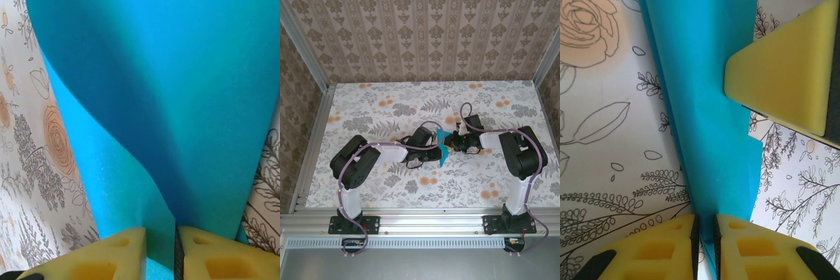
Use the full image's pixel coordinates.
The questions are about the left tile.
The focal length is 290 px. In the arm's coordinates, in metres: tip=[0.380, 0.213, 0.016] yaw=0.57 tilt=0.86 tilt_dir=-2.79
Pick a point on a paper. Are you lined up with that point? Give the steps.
Paper: pixel (171, 99)
Spot straight below the gripper: (162, 239)
Offset right in the image ≈ 0.006 m
Offset up in the image ≈ 0.046 m
Image right, in the arm's axes = (cos(yaw), sin(yaw)) = (cos(0.57), sin(0.57)) = (0.842, 0.540)
Image up, in the arm's axes = (-sin(yaw), cos(yaw)) = (-0.540, 0.842)
Move = offset right × image right + offset up × image up = 0.006 × (0.842, 0.540) + 0.046 × (-0.540, 0.842) = (-0.020, 0.042) m
Goal = tip + move = (0.380, 0.213) + (-0.020, 0.042) = (0.360, 0.255) m
Distance to move = √((-0.020)² + 0.042²) = 0.047 m
Lined up (within 0.02 m)? 0.047 ≥ 0.02, so no
